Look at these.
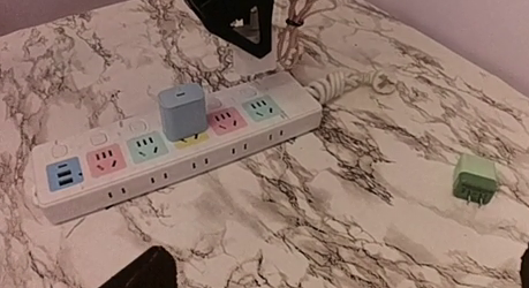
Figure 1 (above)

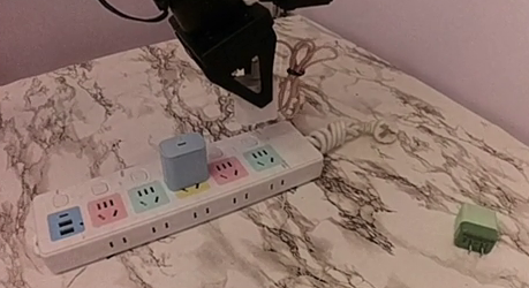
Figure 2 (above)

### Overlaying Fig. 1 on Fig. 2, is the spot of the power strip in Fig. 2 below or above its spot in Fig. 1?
below

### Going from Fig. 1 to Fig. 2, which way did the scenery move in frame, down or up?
down

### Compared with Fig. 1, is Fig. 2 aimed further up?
yes

